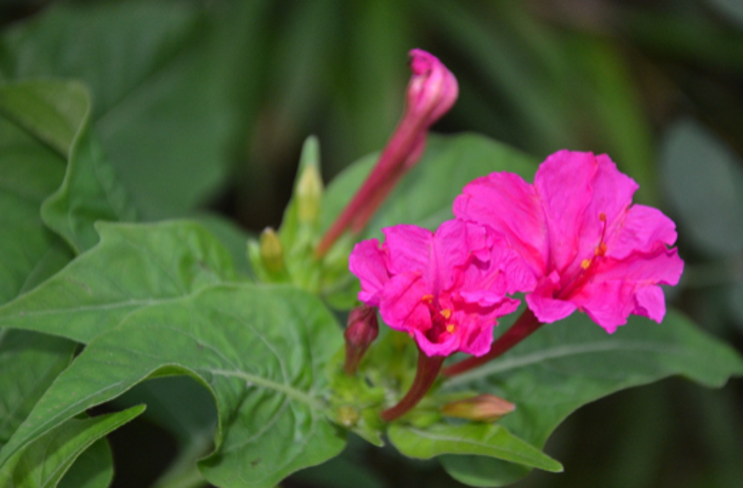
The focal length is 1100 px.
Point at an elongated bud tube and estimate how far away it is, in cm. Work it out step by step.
Position in the image: (401, 143)
Opposite edges: (321, 256), (444, 66)
Apparent size = sqrt((444 - 321)^2 + (256 - 66)^2) = 226 px
Actual size: about 3.7 cm
Distance from the camera = focal length * actual size / apparent size = 1100 * 3.7 / 226 = 18.0 cm
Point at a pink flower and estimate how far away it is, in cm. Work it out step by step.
Position in the image: (580, 236)
Opposite edges: (477, 179), (663, 296)
Apparent size = sqrt((663 - 477)^2 + (296 - 179)^2) = 220 px
Actual size: about 3.1 cm
Distance from the camera = focal length * actual size / apparent size = 1100 * 3.1 / 220 = 15.5 cm
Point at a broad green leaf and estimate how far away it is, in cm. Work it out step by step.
Position in the image: (587, 372)
Opposite edges: (444, 458), (713, 338)
Apparent size = sqrt((713 - 444)^2 + (458 - 338)^2) = 295 px
Actual size: about 5.1 cm
Distance from the camera = focal length * actual size / apparent size = 1100 * 5.1 / 295 = 19.0 cm
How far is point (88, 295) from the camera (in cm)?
15.9
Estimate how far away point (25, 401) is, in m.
0.16
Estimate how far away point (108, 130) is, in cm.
23.9
